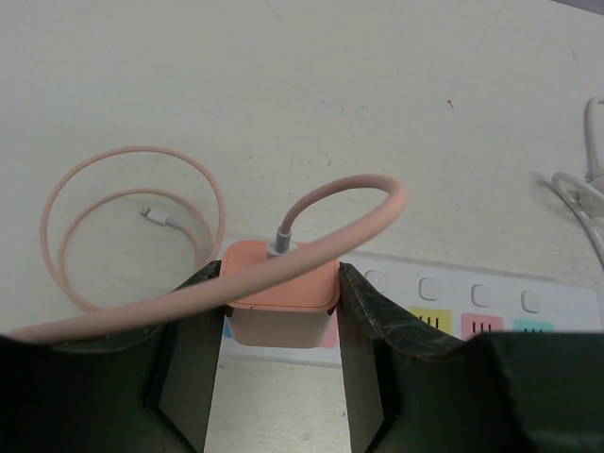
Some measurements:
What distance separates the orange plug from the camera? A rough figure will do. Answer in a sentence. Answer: The orange plug sits about 0.13 m away.
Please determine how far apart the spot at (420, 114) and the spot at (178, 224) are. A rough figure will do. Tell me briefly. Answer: ~0.24 m
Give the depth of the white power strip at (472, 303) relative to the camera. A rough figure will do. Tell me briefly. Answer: About 0.27 m.
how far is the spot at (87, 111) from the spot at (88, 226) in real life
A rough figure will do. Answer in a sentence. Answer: My estimate is 0.10 m.
